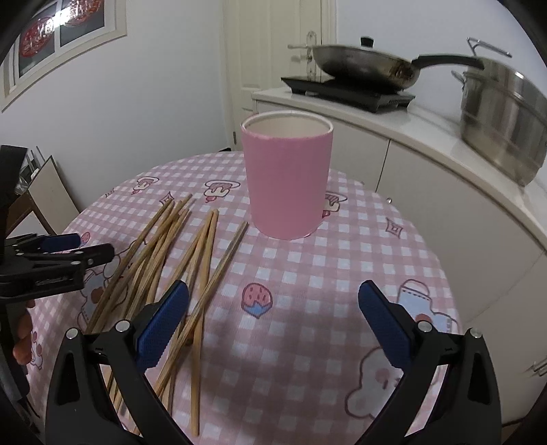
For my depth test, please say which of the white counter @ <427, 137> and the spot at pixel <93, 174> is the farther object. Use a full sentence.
Checking the white counter @ <427, 137> against the spot at pixel <93, 174>, the farther from the camera turns out to be the spot at pixel <93, 174>.
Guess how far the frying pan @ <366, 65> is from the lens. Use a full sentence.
In this image, the depth of the frying pan @ <366, 65> is roughly 34.3 cm.
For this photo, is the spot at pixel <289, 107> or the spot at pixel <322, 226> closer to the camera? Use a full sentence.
Between the spot at pixel <289, 107> and the spot at pixel <322, 226>, the lens is nearest to the spot at pixel <322, 226>.
